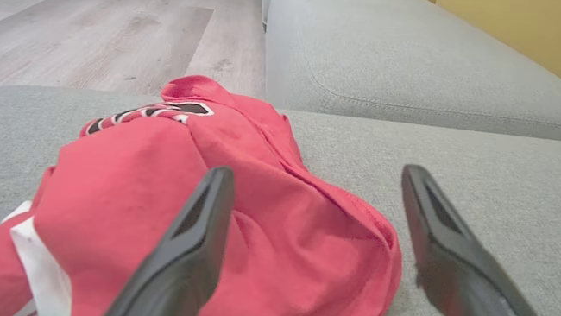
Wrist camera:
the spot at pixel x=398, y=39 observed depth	762 millimetres.
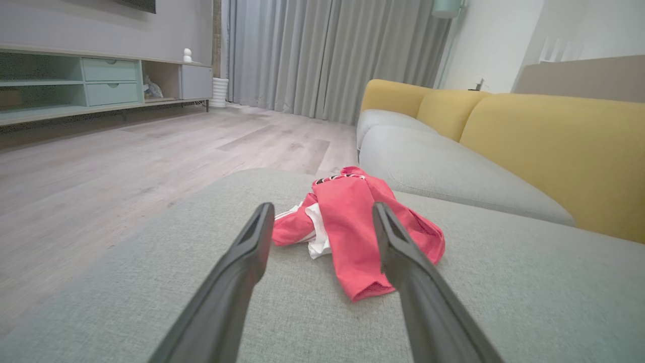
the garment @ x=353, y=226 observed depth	259 millimetres.
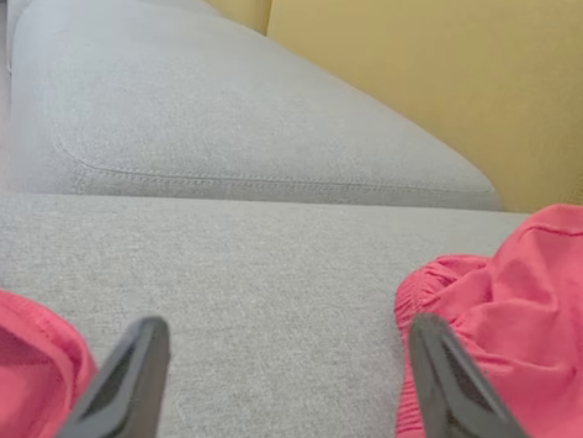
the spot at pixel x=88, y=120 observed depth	644 millimetres.
